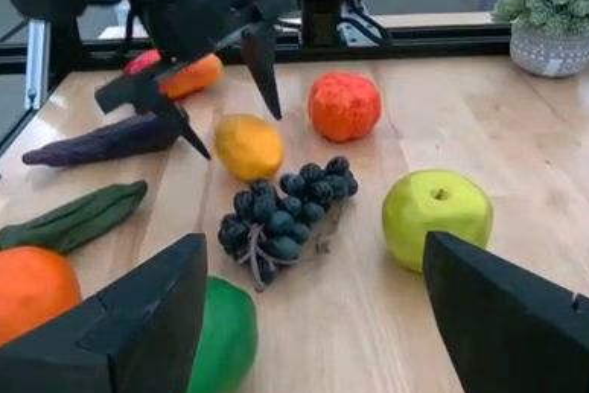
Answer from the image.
(1) If the gripper moved right, as seen from its wrist camera, would that carry it toward the pepper @ (87, 217)?
Solution: No.
(2) Is it accurate to tell a viewer of this photo that the pepper @ (87, 217) sits on the left side of the apple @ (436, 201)?
Solution: Yes.
(3) For the slowest grab of the apple, should the gripper parked at the left or right edge of the picture be used?
Solution: Left.
